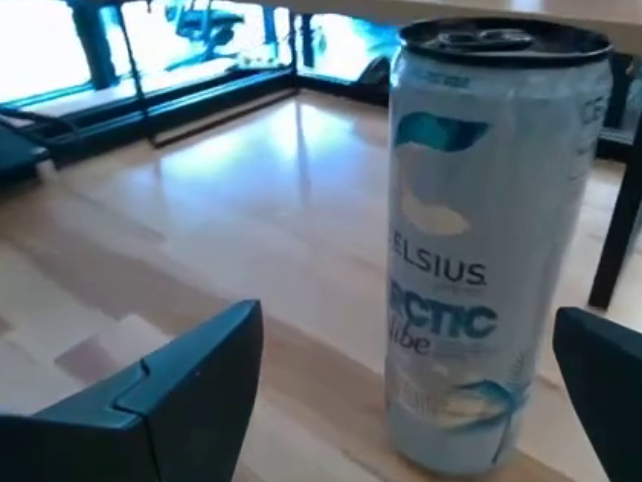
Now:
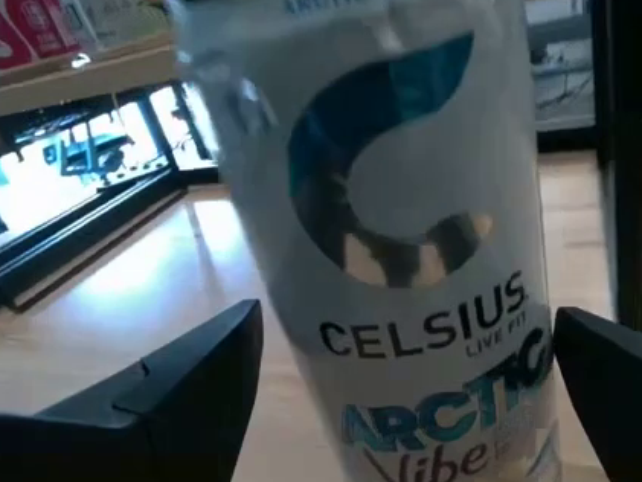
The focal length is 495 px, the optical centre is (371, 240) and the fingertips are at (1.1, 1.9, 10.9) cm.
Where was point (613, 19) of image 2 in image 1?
out of view
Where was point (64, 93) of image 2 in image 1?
out of view
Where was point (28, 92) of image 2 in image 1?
out of view
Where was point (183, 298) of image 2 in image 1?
[280, 177]
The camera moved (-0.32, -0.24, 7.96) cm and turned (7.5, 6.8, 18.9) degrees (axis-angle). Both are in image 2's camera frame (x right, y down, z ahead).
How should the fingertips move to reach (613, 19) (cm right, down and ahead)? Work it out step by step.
Same point in image 1: out of view, so can't triangulate
Depth ≈ 14.1 cm
Right of the camera = (x - centre x) * depth / focal length = (613 - 371) * 14.1 / 495 = 6.9 cm
Down from the camera = (y - centre y) * depth / focal length = (19 - 240) * 14.1 / 495 = -6.3 cm
From the fingertips = (right, down, depth) - fingertips = (6.9, -6.3, 14.1) - (1.1, 1.9, 10.9) = (5.8, -8.2, 3.2) cm
Between the fingers? no
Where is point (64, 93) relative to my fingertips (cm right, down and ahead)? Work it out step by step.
Same point in image 1: out of view, so can't triangulate
Depth ≈ 24.4 cm
Right of the camera ≈ -15.3 cm
Down from the camera ≈ -7.3 cm
From the fingertips = (right, down, depth) - fingertips = (-15.3, -7.3, 24.4) - (1.1, 1.9, 10.9) = (-16.4, -9.2, 13.5) cm
Between the fingers? no
